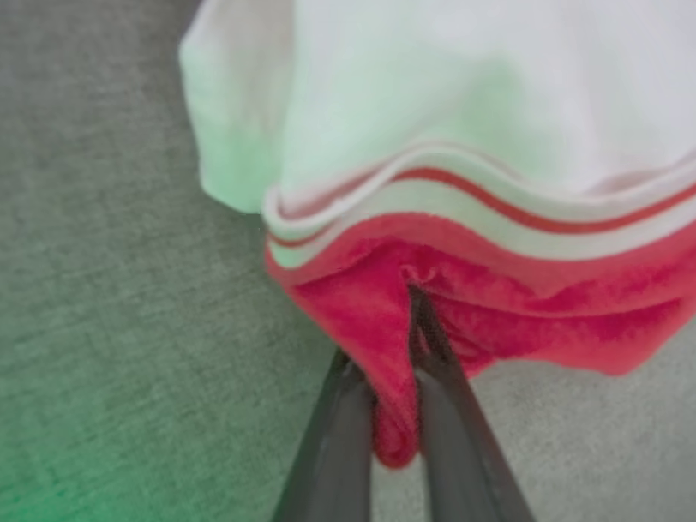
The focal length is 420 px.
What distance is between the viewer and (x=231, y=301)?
0.309 ft

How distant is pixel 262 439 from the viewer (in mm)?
97

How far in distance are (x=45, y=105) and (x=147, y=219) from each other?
2.8cm

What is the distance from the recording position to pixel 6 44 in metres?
0.080

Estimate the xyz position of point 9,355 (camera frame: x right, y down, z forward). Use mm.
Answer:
(-60, 17, 81)

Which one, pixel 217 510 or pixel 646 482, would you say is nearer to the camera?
pixel 217 510

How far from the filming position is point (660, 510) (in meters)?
0.164

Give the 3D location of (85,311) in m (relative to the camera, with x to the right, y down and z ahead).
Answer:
(-0.049, 0.009, 0.085)

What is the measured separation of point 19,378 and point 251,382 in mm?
41

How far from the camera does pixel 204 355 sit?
92mm

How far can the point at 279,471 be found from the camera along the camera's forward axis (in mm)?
98

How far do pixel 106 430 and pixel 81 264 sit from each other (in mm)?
32

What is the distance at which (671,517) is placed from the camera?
168 mm

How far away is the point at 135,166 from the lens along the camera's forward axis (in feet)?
0.288

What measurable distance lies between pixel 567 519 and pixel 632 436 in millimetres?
42

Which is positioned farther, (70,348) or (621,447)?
(621,447)

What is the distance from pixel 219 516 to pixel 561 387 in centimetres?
10.6

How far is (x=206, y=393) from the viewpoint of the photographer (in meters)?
0.093

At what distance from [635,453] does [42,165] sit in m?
0.203

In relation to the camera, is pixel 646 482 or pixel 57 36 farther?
pixel 646 482

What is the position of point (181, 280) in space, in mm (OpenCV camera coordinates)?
(-34, 4, 91)
